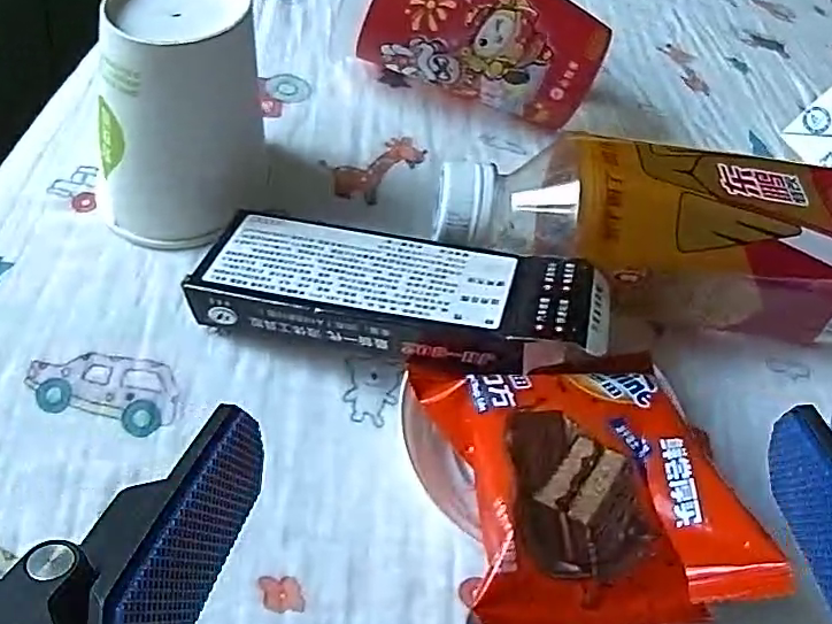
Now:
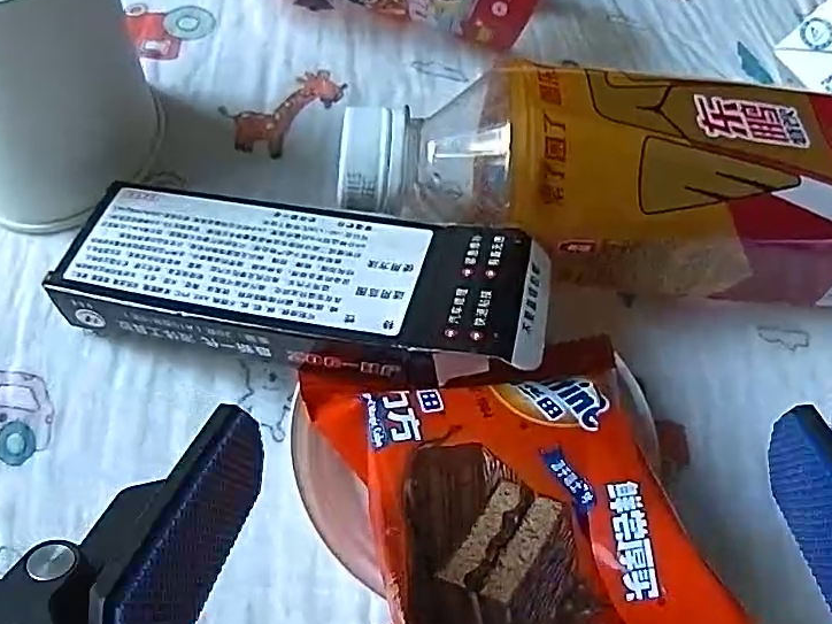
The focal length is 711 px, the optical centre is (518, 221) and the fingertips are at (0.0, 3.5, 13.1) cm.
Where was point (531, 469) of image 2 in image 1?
[601, 430]
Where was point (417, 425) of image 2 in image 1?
[512, 396]
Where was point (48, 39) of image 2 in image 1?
[198, 83]
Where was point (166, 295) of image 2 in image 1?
[300, 296]
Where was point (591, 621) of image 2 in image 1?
[649, 545]
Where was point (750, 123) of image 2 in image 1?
[762, 186]
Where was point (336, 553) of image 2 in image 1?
[435, 505]
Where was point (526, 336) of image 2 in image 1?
[595, 333]
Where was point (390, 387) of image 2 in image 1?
[487, 372]
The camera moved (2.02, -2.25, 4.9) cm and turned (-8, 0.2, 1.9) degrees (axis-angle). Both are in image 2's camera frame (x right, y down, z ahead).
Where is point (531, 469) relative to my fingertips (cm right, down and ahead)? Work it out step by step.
Same point in image 1: (601, 430)
Lens distortion: small
Corrected for the turn = (601, 430) rotated by (8, -0.2, -1.9) degrees = (601, 323)
Disparity in y = 323 - 469 = -146 px
Pixels from centre = 323 - 221 = 102 px
Depth = (focal length * move down - pixels from centre * move ahead) / disparity = (711 * (-2.25) - 102 * 4.9) / (-146) = (-1599.75 - 499.8) / (-146) = -2099.55 / (-146) = 14.4 cm
Right of the camera ~ 0.3 cm
Down from the camera ~ 5.2 cm
From the fingertips = (right, down, depth) - fingertips = (0.3, 5.2, 14.4) - (0.0, 3.5, 13.1) = (0.3, 1.7, 1.3) cm
Is that point where the fingertips would close? no
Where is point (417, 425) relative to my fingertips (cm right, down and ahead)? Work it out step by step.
Same point in image 1: (512, 396)
Lens distortion: small
Corrected for the turn = (512, 396) rotated by (8, -0.2, -1.9) degrees = (514, 294)
Disparity in y = 294 - 425 = -131 px
Pixels from centre = 294 - 221 = 73 px
Depth = (focal length * move down - pixels from centre * move ahead) / disparity = (711 * (-2.25) - 73 * 4.9) / (-131) = (-1599.75 - 357.7) / (-131) = -1957.45 / (-131) = 14.9 cm
Right of the camera ~ -2.2 cm
Down from the camera ~ 4.5 cm
From the fingertips = (right, down, depth) - fingertips = (-2.2, 4.5, 14.9) - (0.0, 3.5, 13.1) = (-2.2, 1.0, 1.8) cm
Is that point where the fingertips would close? no
